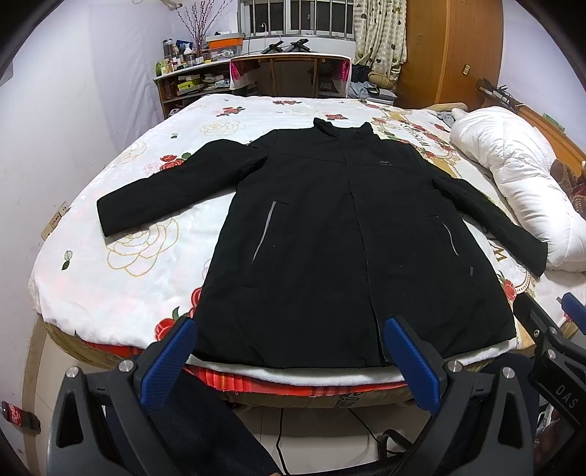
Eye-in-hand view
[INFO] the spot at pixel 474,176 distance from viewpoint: 24.8 inches
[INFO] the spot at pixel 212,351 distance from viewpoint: 9.5 inches
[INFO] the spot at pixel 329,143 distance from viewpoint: 23.0 inches
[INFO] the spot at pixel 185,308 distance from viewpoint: 12.2 inches
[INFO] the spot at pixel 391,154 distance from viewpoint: 22.2 inches
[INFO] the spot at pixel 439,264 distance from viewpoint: 12.9 inches
